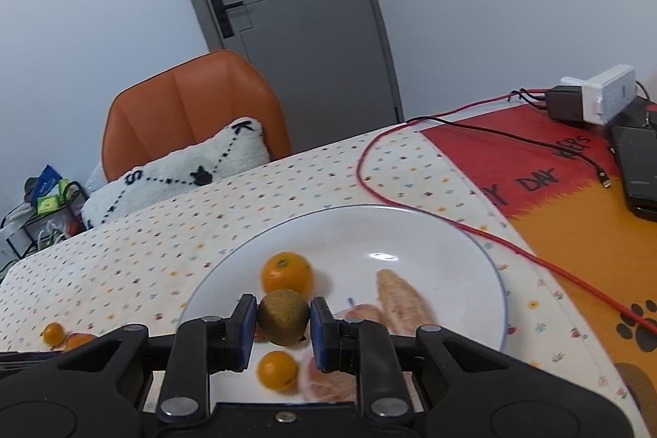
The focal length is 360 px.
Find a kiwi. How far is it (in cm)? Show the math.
Position in the image: (282, 311)
Endpoints: (282, 289), (282, 345)
Span in the image = 345 - 289 = 56 px
Real span: about 2.1 cm
Depth = focal length * real span / span in the image = 360 * 2.1 / 56 = 13.5 cm
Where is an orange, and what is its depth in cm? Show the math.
Position in the image: (287, 270)
Endpoints: (262, 270), (313, 278)
Span in the image = sqrt((313 - 262)^2 + (278 - 270)^2) = 52 px
Real span: about 3.7 cm
Depth = focal length * real span / span in the image = 360 * 3.7 / 52 = 25.6 cm
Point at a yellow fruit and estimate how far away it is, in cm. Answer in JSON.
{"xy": [53, 335], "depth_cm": 29.4}
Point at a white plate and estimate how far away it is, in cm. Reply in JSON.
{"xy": [351, 242], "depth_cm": 27.3}
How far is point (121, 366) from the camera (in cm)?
6.7
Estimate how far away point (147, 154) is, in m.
0.866
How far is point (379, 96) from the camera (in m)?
1.807
